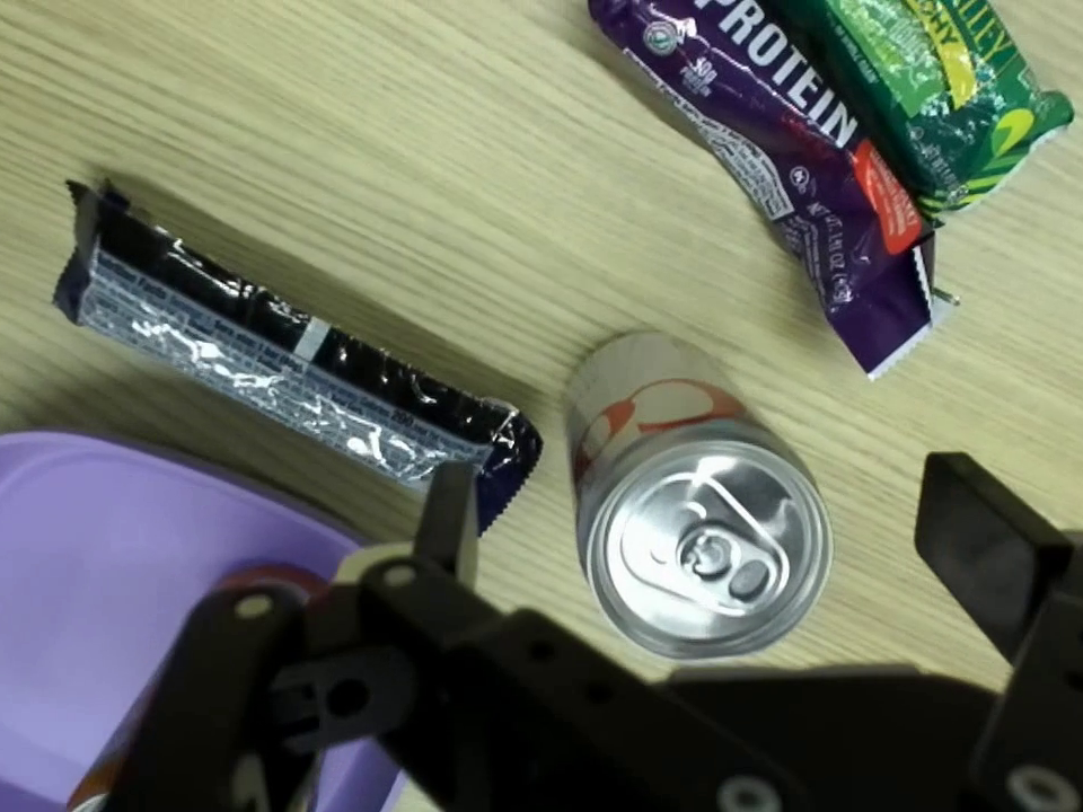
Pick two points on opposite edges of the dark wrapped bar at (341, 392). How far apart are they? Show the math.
Real size ~ 15.6 cm
Endpoints: (74, 242), (516, 491)
Size in the image = sqrt((516 - 74)**2 + (491 - 242)**2) = 507 px
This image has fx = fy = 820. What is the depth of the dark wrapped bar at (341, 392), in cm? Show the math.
Depth = focal length * real size / size in the image = 820 * 15.6 / 507 = 25.2 cm
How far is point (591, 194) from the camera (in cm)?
25.9
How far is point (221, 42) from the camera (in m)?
0.243
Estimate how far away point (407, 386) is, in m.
0.258
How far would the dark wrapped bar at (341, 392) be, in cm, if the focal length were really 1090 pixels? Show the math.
Depth = focal length * real size / size in the image = 1090 * 15.6 / 507 = 33.5 cm
